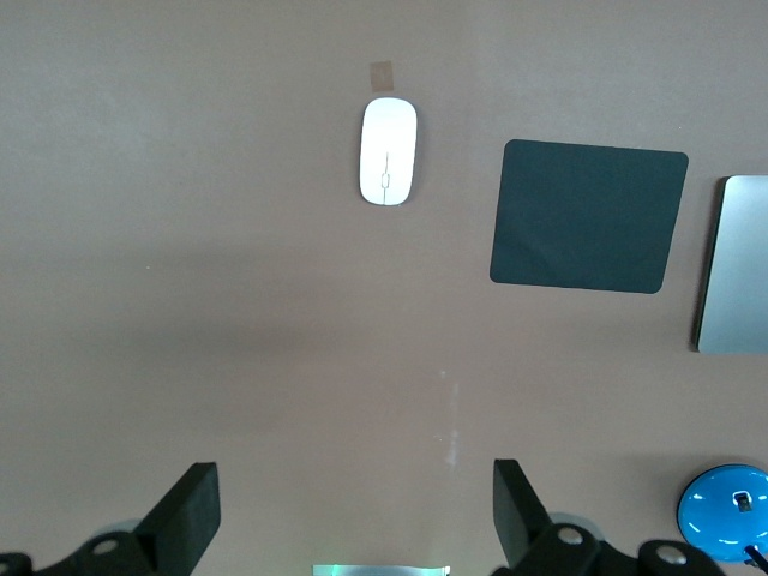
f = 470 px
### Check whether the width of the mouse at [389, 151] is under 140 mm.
yes

